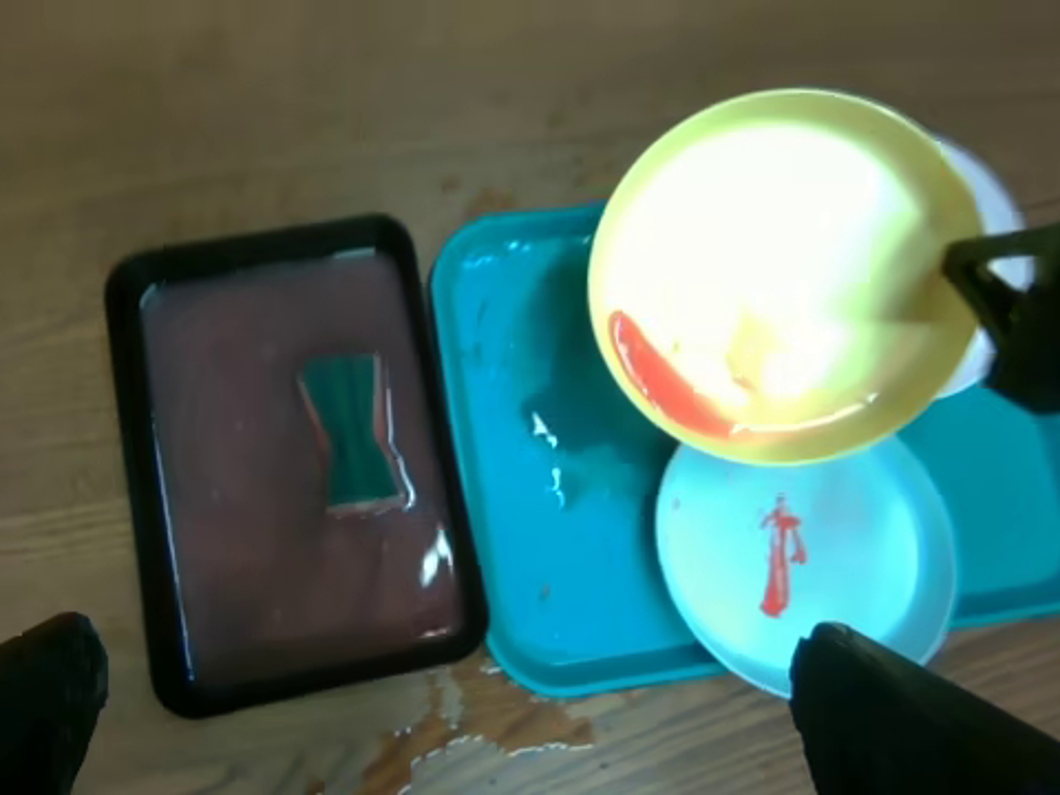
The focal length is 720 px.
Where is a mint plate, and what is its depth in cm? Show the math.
Pixel: (809, 562)
Edge pixels: (666, 574), (955, 562)
Size in pixels = √((955 - 666)² + (574 - 562)²) = 289 px
True size ≈ 17.6 cm
Distance = focal length · true size / size in pixels = 720 · 17.6 / 289 = 43.8 cm
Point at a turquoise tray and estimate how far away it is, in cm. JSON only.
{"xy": [511, 462], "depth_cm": 45.5}
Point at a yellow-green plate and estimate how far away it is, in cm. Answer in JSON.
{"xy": [778, 263], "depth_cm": 36.7}
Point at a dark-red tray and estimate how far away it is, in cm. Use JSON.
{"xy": [217, 577], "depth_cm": 42.7}
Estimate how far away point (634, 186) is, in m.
0.366
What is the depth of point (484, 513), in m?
0.447
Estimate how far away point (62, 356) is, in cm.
45.2
